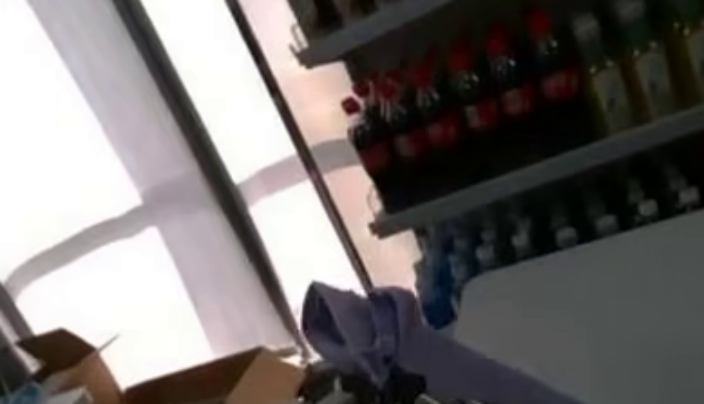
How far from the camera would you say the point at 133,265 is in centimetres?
224.3

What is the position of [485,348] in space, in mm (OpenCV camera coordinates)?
(111, 122, 492)

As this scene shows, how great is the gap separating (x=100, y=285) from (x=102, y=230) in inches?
9.59

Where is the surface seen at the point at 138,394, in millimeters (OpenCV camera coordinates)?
(-881, 789, 2397)

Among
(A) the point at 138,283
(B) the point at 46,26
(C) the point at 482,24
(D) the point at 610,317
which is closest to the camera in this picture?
(D) the point at 610,317

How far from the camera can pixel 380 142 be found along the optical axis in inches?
45.34

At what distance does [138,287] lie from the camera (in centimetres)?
227.2

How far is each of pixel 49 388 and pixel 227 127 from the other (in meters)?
1.16

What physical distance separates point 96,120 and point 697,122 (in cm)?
180.4

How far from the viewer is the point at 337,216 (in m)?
1.11

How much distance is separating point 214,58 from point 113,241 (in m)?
0.83

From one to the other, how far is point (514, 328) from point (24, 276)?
2.40 meters

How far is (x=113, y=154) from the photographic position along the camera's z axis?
6.864ft

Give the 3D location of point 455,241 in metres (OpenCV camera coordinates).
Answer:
(0.229, 0.090, 1.333)

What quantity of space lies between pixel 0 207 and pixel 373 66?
1.67m

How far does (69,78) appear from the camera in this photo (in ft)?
6.64

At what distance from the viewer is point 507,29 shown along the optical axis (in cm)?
108.4

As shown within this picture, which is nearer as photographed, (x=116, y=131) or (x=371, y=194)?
(x=371, y=194)

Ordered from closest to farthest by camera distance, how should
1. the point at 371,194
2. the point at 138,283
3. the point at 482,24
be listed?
the point at 371,194, the point at 482,24, the point at 138,283

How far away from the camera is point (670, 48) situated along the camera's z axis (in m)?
1.00

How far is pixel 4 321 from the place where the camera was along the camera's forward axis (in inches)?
97.68

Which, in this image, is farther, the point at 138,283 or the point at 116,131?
the point at 138,283

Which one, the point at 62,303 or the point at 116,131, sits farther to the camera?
the point at 62,303
